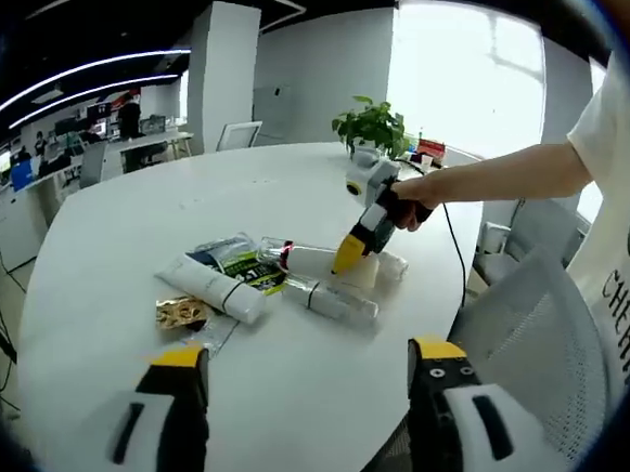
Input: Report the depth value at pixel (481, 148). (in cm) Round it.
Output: Approx. 173 cm
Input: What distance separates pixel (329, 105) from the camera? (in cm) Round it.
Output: Approx. 261 cm
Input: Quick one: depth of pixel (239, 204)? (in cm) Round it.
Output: Approx. 52 cm
